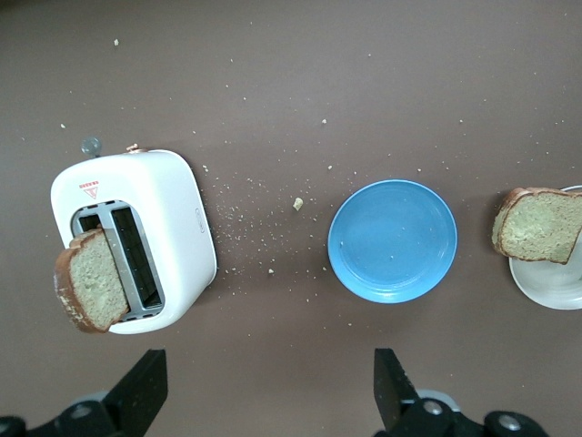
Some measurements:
Q1. hmm, the toaster @ (172, 218)... left of my hand or right?
A1. Left.

Q2. How far must the end effector move forward until its tips are level with the toaster @ (172, 218)? A rough figure will do.
A2. 11 in.

Q3. Does the robot need to move its hand up or down, as its camera sees things, to point at the toaster @ (172, 218)?
A3. Up.

